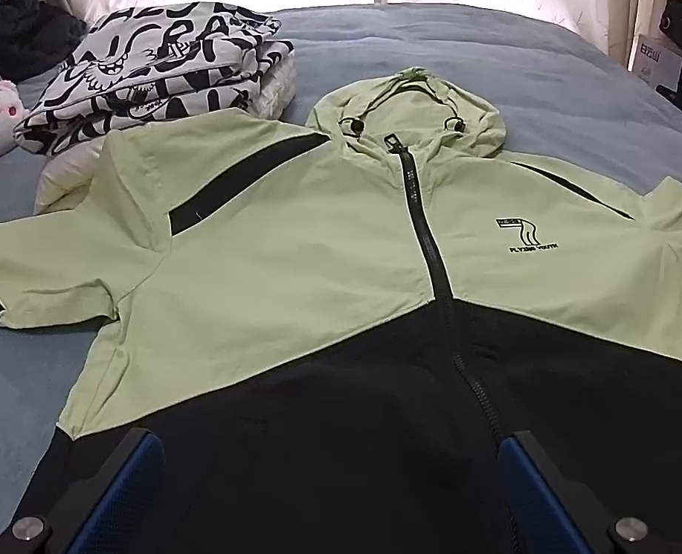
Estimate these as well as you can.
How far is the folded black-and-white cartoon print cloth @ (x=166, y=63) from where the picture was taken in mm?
523 mm
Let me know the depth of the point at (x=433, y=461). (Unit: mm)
260 mm
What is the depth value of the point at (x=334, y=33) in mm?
1095 mm
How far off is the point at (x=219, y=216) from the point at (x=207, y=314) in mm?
142 mm
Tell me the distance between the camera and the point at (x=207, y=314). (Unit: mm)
393 mm
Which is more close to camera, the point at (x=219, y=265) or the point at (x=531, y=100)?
The point at (x=219, y=265)
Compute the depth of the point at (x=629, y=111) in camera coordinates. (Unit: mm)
767 mm
